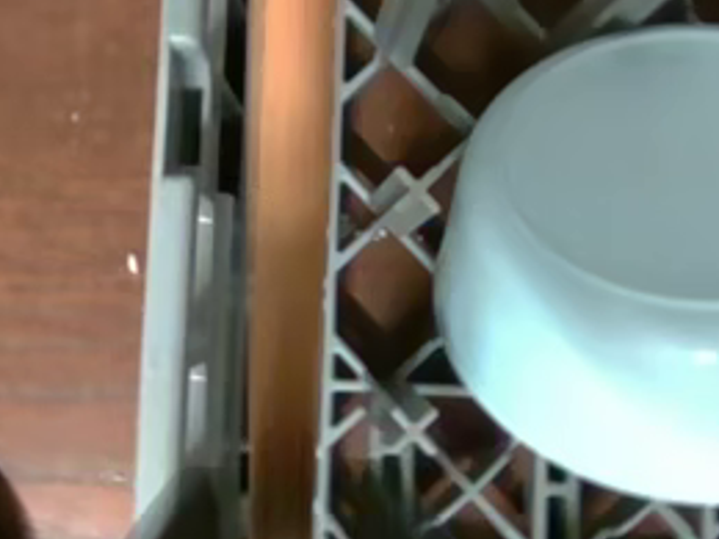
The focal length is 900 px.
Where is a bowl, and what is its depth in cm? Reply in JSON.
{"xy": [695, 275], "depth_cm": 17.6}
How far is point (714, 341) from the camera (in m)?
0.173
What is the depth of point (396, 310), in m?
0.286
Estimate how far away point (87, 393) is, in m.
0.293
